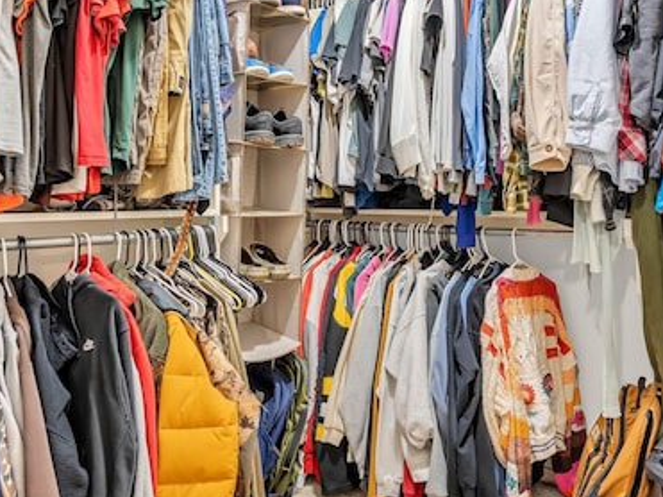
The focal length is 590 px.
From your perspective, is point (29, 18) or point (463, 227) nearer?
point (29, 18)

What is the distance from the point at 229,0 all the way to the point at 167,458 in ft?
4.33

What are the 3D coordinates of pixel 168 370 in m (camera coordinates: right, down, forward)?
(-0.35, 0.26, 1.29)

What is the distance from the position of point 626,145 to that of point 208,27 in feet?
3.72

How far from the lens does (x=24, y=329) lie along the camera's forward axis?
3.87ft

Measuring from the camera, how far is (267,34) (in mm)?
2143

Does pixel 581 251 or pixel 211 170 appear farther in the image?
pixel 581 251

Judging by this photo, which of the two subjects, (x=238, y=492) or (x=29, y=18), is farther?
(x=238, y=492)

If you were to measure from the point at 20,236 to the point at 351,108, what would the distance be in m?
1.21

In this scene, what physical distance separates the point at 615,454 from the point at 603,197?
818mm

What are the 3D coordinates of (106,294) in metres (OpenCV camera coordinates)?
(-0.48, 0.10, 1.27)

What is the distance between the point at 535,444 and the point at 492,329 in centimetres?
39

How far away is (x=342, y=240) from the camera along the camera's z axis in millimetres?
2600

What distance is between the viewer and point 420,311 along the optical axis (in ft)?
6.67

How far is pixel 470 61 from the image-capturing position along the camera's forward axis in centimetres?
184

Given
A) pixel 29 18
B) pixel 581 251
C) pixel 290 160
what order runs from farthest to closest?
1. pixel 290 160
2. pixel 581 251
3. pixel 29 18

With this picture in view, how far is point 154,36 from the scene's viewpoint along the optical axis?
132 centimetres

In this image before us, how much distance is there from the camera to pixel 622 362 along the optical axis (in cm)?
213

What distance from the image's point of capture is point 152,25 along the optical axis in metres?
1.32

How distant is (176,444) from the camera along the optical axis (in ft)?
4.17

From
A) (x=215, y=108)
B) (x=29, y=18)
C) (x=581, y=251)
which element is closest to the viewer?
(x=29, y=18)

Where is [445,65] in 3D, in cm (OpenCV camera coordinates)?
(38, -60, 192)

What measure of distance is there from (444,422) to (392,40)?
52.0 inches
